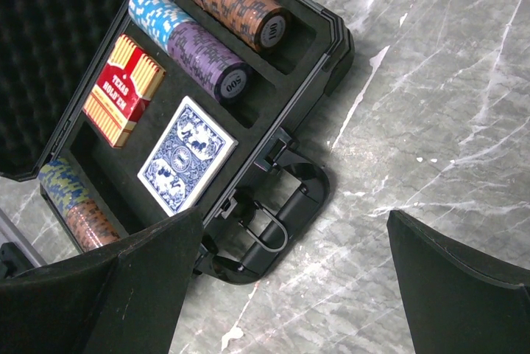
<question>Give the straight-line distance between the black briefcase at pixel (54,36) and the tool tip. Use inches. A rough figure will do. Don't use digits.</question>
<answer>fourteen inches</answer>
